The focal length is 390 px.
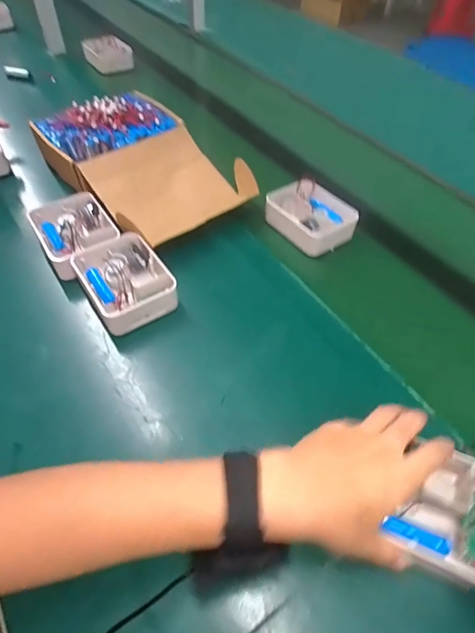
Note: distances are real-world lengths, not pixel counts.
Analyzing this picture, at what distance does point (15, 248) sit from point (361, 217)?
555mm

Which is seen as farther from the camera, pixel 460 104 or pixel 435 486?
pixel 460 104

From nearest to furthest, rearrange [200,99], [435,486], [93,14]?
[435,486] → [200,99] → [93,14]

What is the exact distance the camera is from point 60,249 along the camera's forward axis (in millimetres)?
532

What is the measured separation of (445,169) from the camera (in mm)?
1060

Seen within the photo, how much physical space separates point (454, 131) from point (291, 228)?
0.734 m

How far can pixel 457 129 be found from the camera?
3.329 feet

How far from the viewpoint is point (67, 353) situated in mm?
474

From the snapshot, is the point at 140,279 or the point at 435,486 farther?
the point at 140,279

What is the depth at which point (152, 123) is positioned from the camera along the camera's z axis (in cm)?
66.6

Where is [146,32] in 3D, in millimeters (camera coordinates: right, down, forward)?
(-286, -894, 1232)

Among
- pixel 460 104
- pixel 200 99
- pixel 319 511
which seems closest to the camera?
pixel 319 511

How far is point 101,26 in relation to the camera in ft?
4.075

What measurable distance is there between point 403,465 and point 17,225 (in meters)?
0.658

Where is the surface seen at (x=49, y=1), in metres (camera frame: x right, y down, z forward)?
(-0.438, -0.733, 0.909)

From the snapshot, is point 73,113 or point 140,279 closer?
point 140,279

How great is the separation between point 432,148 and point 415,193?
0.459m

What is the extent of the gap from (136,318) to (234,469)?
0.261 meters

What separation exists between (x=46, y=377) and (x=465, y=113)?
44.29 inches

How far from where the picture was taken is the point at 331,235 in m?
0.586

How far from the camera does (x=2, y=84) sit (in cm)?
119.6

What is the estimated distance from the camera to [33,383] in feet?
1.445

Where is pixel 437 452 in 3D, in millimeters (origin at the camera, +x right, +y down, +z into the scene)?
(163, 111, 320)
